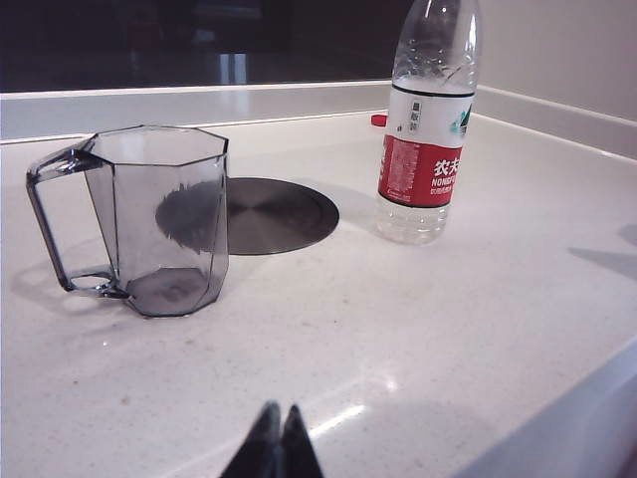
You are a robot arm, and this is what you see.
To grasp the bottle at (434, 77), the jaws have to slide right.
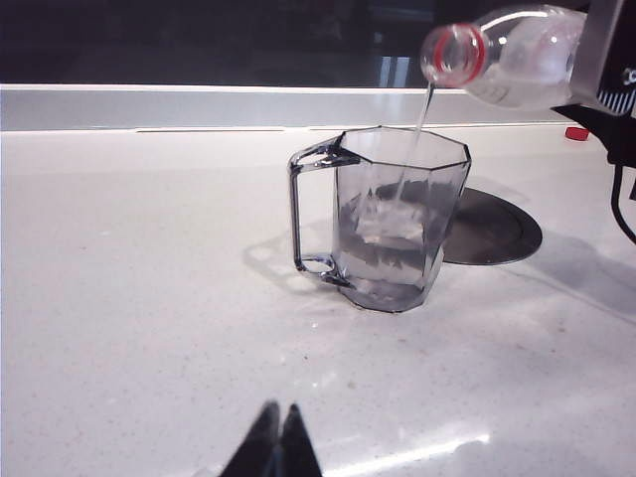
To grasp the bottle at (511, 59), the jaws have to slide right.
